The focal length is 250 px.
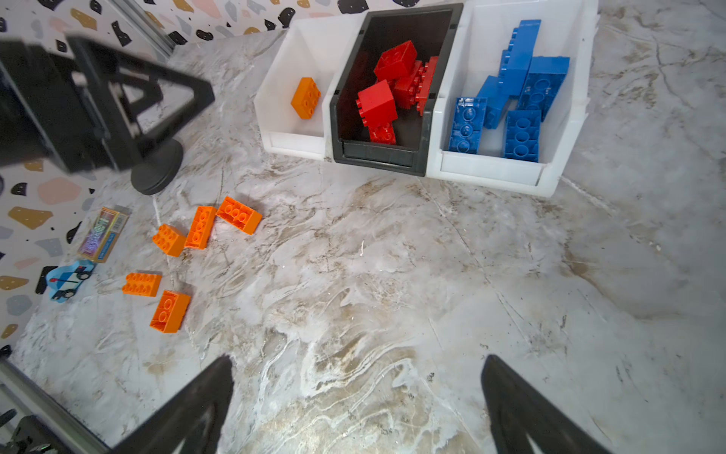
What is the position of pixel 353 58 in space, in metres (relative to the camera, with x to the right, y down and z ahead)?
(-0.005, -0.192, 0.312)

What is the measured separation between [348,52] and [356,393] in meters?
0.372

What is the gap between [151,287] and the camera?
39.2 cm

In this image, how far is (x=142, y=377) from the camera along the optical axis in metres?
0.356

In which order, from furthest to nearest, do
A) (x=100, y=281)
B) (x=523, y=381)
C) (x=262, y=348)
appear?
(x=100, y=281) → (x=262, y=348) → (x=523, y=381)

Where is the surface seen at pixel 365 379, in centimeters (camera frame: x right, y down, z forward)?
(0.9, 15.1, 26.6)

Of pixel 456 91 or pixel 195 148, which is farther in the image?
pixel 195 148

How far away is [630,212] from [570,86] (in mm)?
126

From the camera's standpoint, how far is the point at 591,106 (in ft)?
0.926

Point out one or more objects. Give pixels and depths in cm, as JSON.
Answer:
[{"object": "round-based black stand", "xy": [157, 168], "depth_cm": 47.5}, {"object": "toy car", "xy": [68, 281], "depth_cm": 44.7}, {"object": "card pack", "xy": [103, 235], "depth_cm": 45.9}]

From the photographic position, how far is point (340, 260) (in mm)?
318

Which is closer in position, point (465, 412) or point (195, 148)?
point (465, 412)

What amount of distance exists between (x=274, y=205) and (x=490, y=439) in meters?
0.351

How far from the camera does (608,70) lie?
28.9cm

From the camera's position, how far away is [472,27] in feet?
0.963

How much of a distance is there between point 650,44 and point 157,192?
743mm

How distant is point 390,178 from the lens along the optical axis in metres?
0.333

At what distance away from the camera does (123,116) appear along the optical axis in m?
0.152
